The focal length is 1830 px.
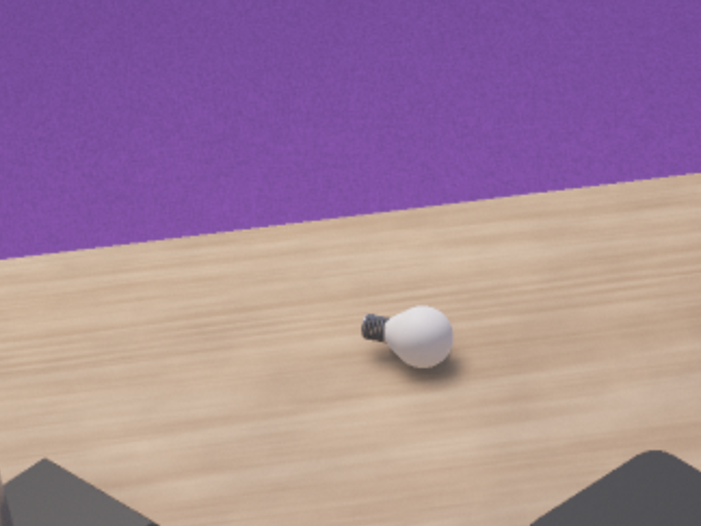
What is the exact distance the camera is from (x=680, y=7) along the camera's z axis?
2686 millimetres

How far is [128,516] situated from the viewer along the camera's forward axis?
28.38 inches

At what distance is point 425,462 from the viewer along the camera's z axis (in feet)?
2.47

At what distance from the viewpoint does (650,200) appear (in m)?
0.91

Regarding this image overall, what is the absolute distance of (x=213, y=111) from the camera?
256.2 cm

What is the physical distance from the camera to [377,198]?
2312mm

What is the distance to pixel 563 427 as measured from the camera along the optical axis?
0.76 meters

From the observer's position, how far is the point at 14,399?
822 millimetres
